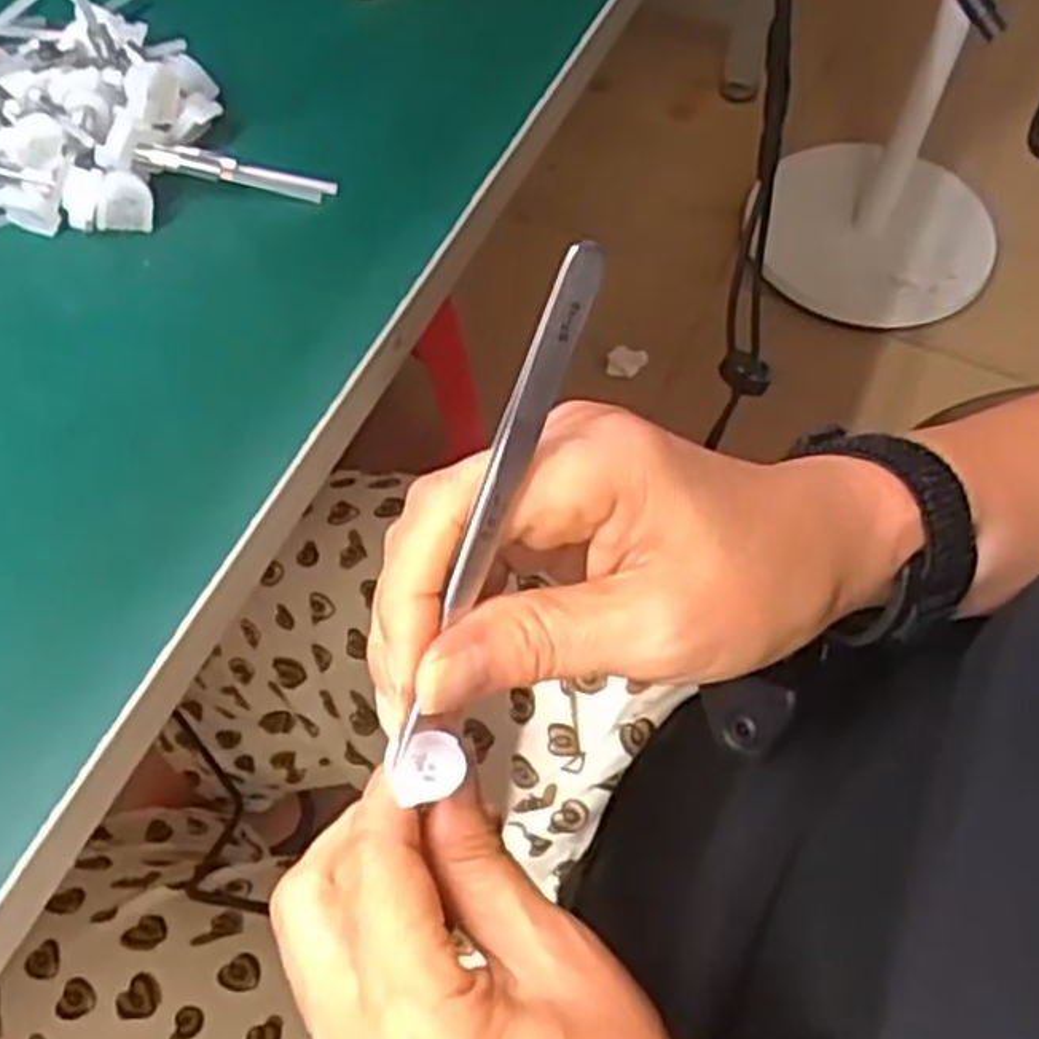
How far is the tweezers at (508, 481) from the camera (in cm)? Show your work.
Edge pixels: (571, 248), (421, 773)
Actual size parallel to the image plane ~ 12.0 cm
Size in the image = sqrt((571 - 421)**2 + (773 - 248)**2) = 546 px
Focal length ~ 1060 px
Distance from the camera = focal length * actual size / size in the image = 1060 * 12.0 / 546 = 23.3 cm
